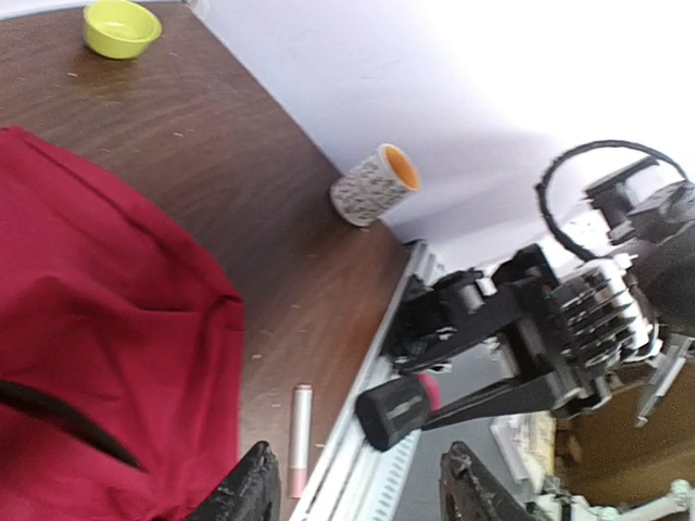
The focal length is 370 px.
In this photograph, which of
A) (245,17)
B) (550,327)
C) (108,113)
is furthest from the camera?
(245,17)

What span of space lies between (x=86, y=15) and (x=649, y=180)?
739 millimetres

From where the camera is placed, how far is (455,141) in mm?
607

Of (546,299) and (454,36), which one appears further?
(454,36)

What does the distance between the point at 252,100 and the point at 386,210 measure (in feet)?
0.96

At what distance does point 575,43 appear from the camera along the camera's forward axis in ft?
1.46

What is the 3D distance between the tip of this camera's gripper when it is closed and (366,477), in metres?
0.35

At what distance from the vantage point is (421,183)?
2.205 ft

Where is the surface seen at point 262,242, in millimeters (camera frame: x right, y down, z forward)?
(-117, -36, 440)

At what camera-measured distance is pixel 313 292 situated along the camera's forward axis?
0.47m

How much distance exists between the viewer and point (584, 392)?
16.1cm

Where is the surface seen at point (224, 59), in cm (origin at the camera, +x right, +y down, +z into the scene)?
(-23.6, -37.9, 54.8)

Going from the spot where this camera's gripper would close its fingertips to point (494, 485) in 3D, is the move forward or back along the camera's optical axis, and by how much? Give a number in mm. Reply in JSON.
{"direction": "back", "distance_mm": 26}

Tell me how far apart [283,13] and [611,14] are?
1.914ft

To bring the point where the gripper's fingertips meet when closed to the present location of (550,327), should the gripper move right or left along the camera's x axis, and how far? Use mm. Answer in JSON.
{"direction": "right", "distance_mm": 100}

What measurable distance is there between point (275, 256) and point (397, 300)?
23.2 centimetres

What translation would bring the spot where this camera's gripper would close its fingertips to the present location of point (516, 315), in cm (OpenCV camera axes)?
(8.3, -3.0, 8.5)

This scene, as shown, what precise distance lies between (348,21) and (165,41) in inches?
12.43

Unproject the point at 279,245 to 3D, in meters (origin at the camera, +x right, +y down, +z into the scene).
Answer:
(-0.098, -0.033, 0.458)

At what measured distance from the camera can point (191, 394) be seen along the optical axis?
0.26 meters

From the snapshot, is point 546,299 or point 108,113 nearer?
point 546,299

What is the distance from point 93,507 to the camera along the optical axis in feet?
0.49

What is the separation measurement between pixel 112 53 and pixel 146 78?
6.4 cm

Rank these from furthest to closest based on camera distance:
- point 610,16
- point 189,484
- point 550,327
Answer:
point 610,16 → point 189,484 → point 550,327

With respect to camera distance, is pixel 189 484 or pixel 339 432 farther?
pixel 339 432

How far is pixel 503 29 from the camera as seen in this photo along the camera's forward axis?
0.47 m

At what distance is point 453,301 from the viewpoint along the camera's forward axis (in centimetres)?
48.5
